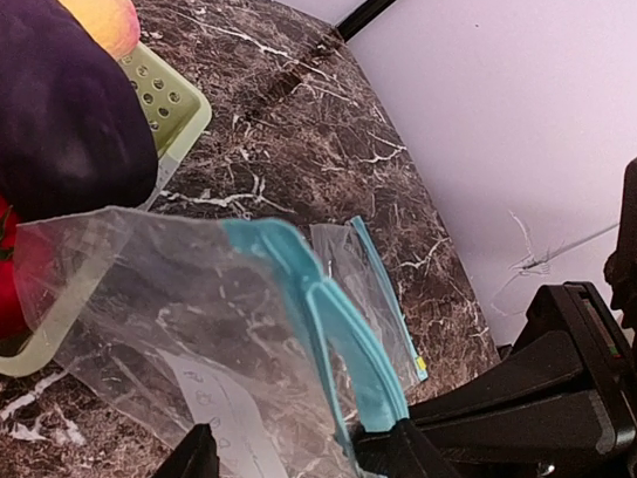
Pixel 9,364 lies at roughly 4 in from the camera.
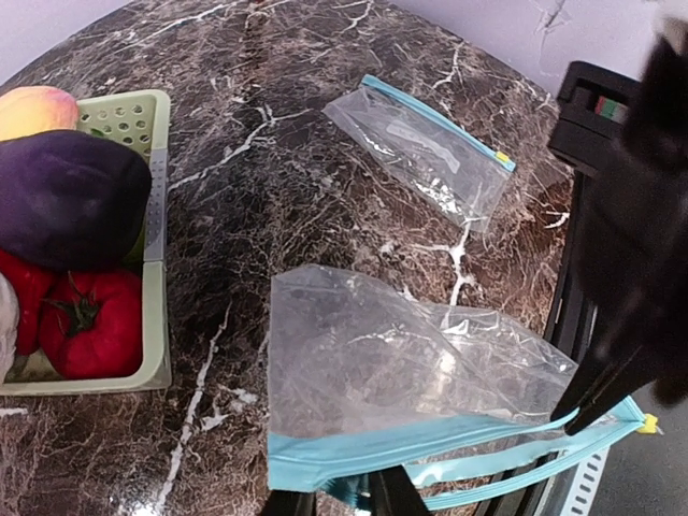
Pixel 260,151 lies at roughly 13 in from the camera.
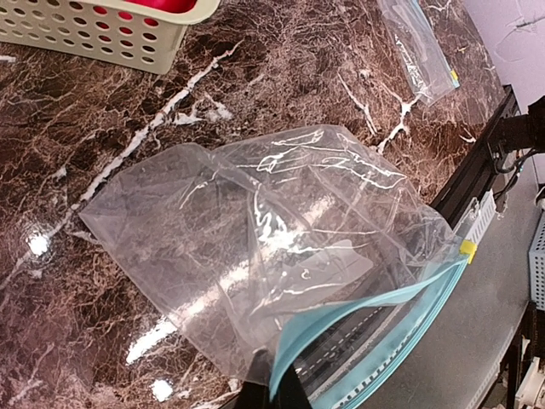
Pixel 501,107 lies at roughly 17 in from the camera.
